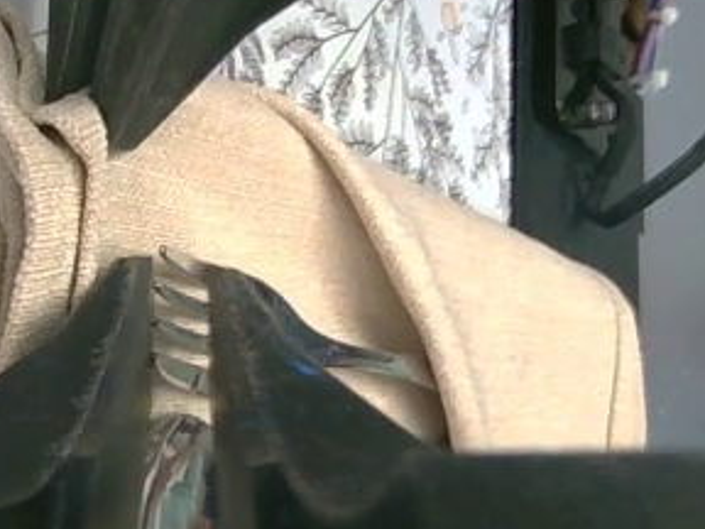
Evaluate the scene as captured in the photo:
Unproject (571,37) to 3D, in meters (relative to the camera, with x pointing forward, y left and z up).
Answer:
(0.370, -0.081, 0.085)

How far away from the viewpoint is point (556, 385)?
0.284 metres

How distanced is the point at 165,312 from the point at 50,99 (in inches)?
1.61

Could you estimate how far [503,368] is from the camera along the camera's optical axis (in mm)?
257

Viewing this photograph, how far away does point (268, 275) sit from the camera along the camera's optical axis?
0.615 feet

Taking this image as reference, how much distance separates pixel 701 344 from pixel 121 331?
1.496 ft

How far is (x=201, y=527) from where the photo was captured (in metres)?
0.158

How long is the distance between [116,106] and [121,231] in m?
0.025

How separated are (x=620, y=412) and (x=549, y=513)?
0.295 metres

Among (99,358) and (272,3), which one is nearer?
(99,358)

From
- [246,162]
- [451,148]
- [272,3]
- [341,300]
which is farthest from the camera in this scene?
[451,148]

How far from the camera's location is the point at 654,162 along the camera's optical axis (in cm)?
47.4

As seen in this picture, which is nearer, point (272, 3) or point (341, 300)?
point (272, 3)

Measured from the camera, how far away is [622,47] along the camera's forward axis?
16.78 inches

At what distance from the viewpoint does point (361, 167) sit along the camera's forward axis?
0.217 metres

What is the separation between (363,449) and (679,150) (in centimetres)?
46.4

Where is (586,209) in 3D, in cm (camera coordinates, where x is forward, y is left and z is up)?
(38.5, -8.7, 2.2)

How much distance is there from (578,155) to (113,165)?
0.872 feet

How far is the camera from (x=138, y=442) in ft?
0.426

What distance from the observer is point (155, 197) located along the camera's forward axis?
0.160 meters

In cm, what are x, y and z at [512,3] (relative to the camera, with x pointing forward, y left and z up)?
(34.8, -5.6, 9.3)

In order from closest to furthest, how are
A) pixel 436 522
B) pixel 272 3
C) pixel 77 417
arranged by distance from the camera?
pixel 436 522 < pixel 77 417 < pixel 272 3

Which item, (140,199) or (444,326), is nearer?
(140,199)
